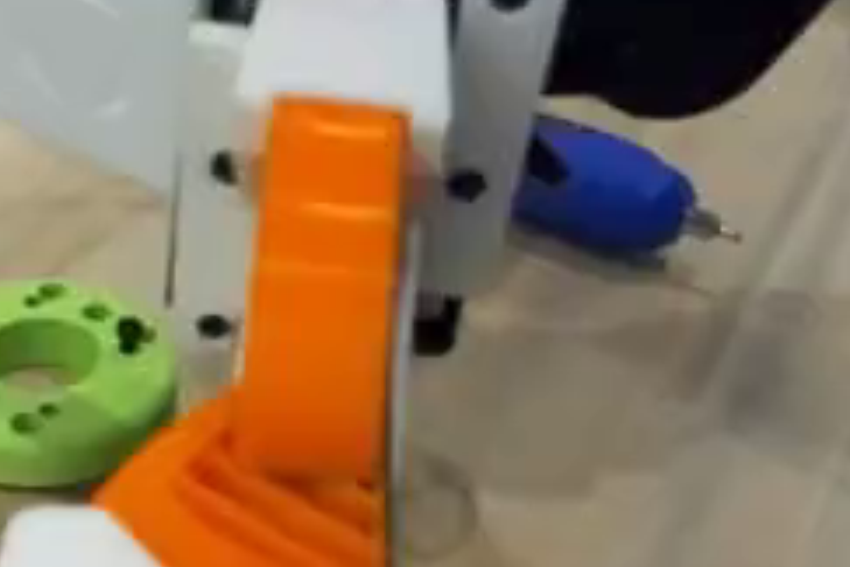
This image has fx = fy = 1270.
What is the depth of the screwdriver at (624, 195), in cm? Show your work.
True span ≈ 4.7 cm
Endpoints: (605, 253), (642, 143)
Span in the image = √((642 − 605)² + (253 − 143)²) = 116 px
Depth = focal length × true span / span in the image = 1270 × 4.7 / 116 = 51.5 cm
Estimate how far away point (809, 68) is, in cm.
73.5
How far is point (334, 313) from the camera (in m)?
0.166
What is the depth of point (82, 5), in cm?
26.9
